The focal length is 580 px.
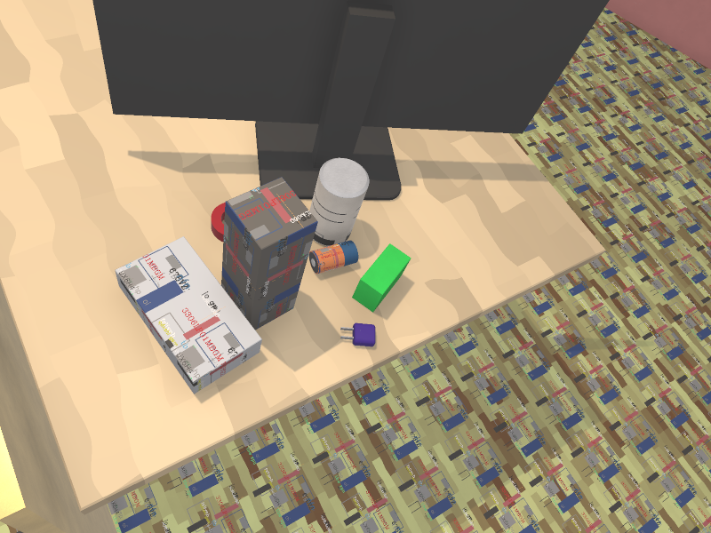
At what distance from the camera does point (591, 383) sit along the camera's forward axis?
1631 mm

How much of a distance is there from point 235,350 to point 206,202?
25.2 cm

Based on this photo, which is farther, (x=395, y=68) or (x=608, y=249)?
(x=608, y=249)

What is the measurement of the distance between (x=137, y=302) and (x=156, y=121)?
13.09 inches

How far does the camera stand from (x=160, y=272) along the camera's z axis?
2.331ft

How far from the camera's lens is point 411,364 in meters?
1.539

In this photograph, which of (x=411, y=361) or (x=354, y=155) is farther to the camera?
(x=411, y=361)

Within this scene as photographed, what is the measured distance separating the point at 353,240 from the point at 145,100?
33.8cm

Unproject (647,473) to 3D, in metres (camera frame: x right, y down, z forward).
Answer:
(0.767, 0.545, 1.526)

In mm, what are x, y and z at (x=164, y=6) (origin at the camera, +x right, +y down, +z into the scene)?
(-214, -292, 653)

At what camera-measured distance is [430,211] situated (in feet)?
2.985

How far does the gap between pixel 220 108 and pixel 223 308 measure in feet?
0.930

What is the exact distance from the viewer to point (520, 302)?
1722 mm

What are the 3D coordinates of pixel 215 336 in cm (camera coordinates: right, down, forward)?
(-16.5, 8.2, 68.4)

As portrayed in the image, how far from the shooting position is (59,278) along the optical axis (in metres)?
0.723

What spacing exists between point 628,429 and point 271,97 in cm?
134.8

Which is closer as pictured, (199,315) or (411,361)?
(199,315)

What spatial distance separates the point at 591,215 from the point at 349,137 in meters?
1.390

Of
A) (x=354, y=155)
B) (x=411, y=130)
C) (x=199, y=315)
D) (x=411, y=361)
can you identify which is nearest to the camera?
(x=199, y=315)

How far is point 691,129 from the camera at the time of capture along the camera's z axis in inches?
92.58

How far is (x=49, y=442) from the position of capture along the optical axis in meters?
0.744

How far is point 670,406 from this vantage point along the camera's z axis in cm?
164.9

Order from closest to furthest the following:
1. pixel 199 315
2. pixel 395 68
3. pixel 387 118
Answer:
pixel 199 315
pixel 395 68
pixel 387 118
